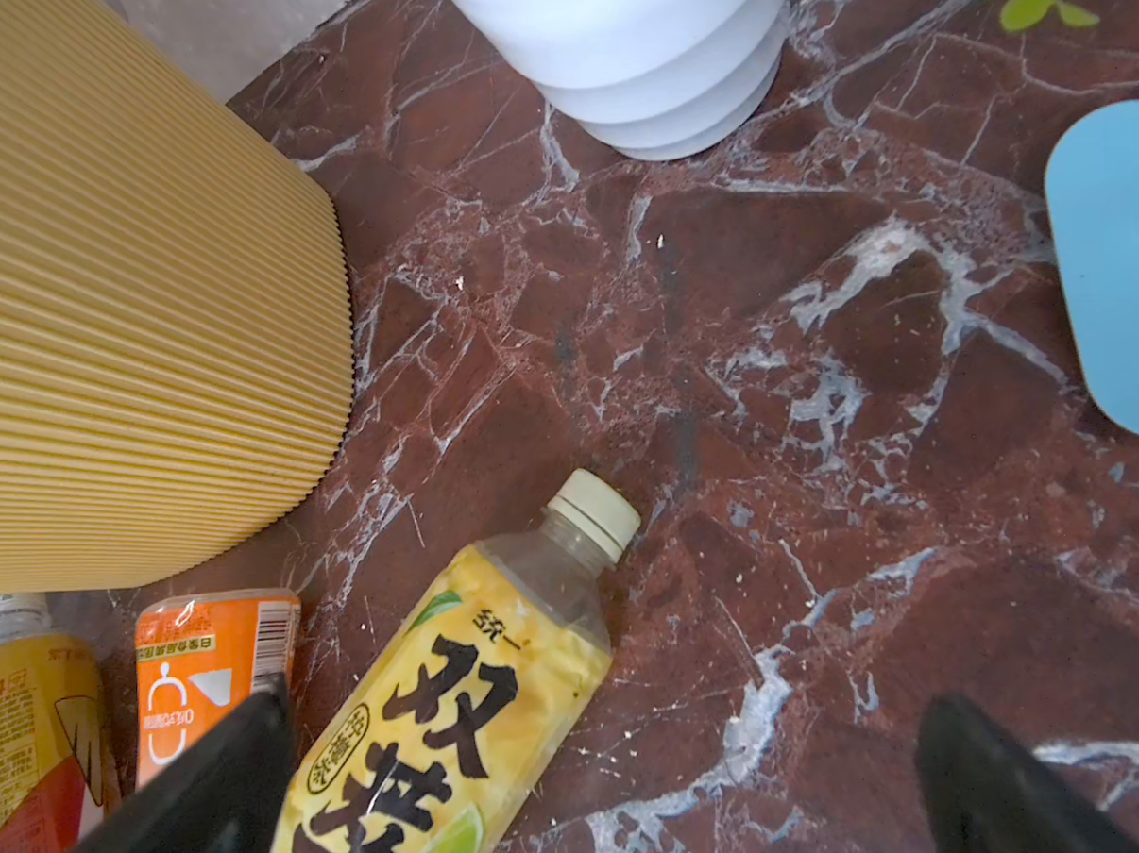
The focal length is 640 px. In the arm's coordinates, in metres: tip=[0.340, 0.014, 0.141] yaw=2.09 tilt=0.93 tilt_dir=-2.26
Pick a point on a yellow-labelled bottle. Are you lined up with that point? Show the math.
Yellow-labelled bottle: pixel (421, 769)
Where the gripper would land, going straight down: (764, 673)
Offset right in the picture ≈ -0.083 m
Offset up in the picture ≈ -0.020 m
Picture right, in the arm's axes = (cos(yaw), sin(yaw)) = (cos(2.09), sin(2.09)) = (-0.496, 0.868)
Picture up, in the arm's axes = (-sin(yaw), cos(yaw)) = (-0.868, -0.496)
Move = offset right · picture right + offset up · picture up = -0.083 · (-0.496, 0.868) + (-0.020) · (-0.868, -0.496) = (0.059, -0.062) m
Goal = tip + move = (0.340, 0.014) + (0.059, -0.062) = (0.399, -0.048) m
Length of the move = √(0.059² + (-0.062)²) = 0.086 m
Lined up (within 0.02 m)? 0.086 ≥ 0.02, so no
